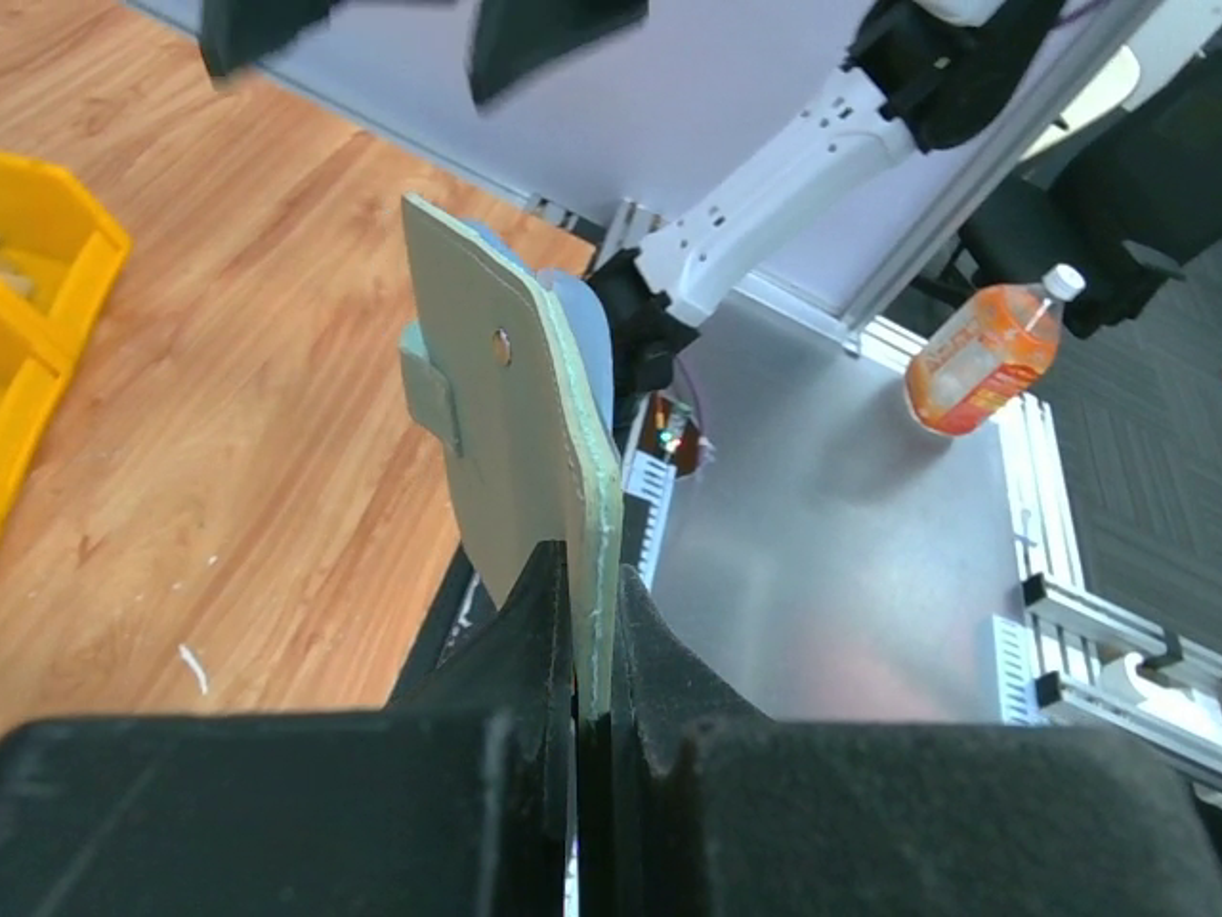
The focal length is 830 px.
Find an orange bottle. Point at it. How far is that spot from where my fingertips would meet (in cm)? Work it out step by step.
Where the fingertips would meet: pixel (594, 569), depth ≈ 14.9 cm
Orange bottle: pixel (980, 362), depth ≈ 81.4 cm
Ahead = object depth − fingertip depth = 81.4 − 14.9 = 66.5 cm
Right of the fingertips ≈ 37.9 cm
Down from the fingertips ≈ -12.2 cm
Distance = √(ahead² + right² + down²) = √(66.5² + 37.9² + (-12.2)²) = 77.5 cm
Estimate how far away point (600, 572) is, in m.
0.108
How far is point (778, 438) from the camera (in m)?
0.794
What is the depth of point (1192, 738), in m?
0.744
